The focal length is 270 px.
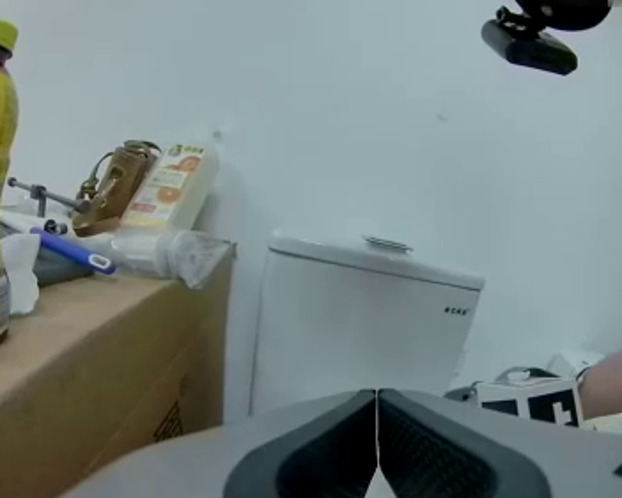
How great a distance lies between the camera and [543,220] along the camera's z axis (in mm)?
529

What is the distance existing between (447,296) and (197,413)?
1.563ft

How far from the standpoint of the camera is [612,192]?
0.499 metres

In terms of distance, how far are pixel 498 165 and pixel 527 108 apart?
0.643 feet

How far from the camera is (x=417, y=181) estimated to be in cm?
54.3

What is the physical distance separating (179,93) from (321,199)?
402 millimetres

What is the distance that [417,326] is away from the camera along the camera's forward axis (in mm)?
372

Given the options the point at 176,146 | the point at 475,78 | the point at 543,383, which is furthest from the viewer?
the point at 475,78

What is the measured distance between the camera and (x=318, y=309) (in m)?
0.376

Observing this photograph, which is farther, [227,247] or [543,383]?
[227,247]

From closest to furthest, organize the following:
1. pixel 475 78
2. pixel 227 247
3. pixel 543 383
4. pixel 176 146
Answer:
1. pixel 543 383
2. pixel 227 247
3. pixel 176 146
4. pixel 475 78

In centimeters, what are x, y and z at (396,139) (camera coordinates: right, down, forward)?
(17.5, -24.2, 53.7)

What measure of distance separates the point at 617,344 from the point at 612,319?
14.2cm

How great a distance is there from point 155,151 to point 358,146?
397mm

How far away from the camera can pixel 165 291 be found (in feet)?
0.974

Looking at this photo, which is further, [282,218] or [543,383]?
[282,218]

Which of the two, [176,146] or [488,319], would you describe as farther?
[488,319]

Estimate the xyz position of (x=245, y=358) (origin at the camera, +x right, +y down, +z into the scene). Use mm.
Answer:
(-158, 250, 602)

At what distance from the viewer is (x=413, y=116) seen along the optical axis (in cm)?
53.0

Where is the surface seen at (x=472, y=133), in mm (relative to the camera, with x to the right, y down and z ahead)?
(362, -280, 524)

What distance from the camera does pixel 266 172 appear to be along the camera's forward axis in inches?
22.04

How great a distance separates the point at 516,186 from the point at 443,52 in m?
0.380

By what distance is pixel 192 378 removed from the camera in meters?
0.414
